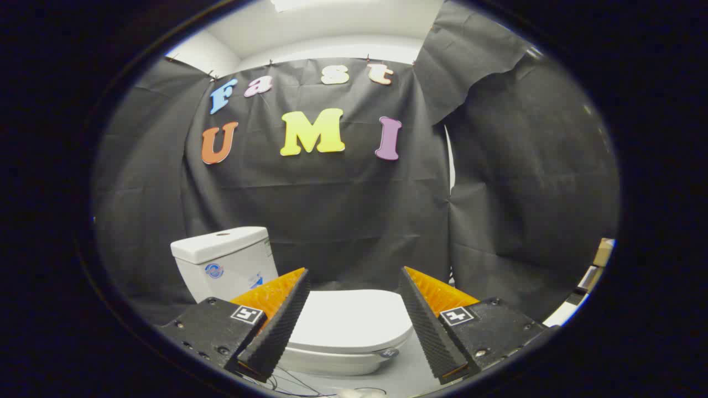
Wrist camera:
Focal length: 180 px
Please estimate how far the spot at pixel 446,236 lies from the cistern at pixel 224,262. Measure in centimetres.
103.7 cm
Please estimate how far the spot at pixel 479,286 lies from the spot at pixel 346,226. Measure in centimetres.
83.7 cm
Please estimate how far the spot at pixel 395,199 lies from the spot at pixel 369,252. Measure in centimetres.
41.0 cm
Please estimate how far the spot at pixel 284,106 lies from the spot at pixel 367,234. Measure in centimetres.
105.1 cm
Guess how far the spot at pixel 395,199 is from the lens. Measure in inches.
Roughly 40.8 in from the viewpoint.
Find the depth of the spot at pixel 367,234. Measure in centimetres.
Roughly 105.0 cm from the viewpoint.
